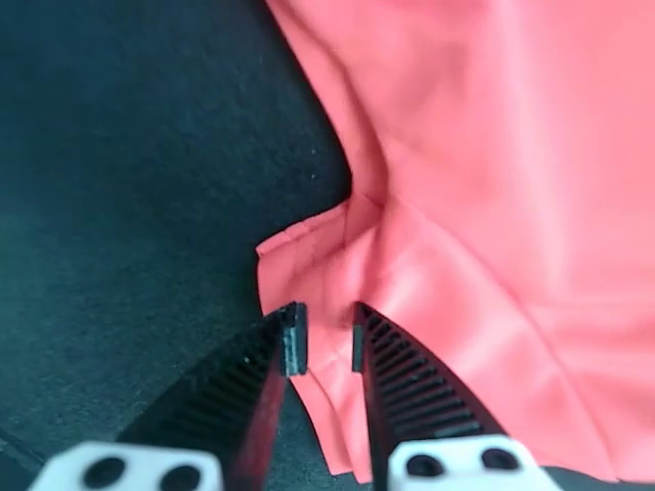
(1) Tell me whether the red shirt at x=481, y=204 is closer to the camera than the spot at pixel x=243, y=392.
Solution: No
(2) Depth comparison between the spot at pixel x=214, y=271 and the spot at pixel x=303, y=327: which is farther?
Solution: The spot at pixel x=214, y=271
(3) Range to the spot at pixel x=55, y=272?
Solution: 15 cm
(4) Estimate the camera's range to the spot at pixel x=299, y=263.
Solution: 14 cm
(5) How far away does the spot at pixel x=348, y=258 sit from the point where this was shot?
Solution: 14 cm
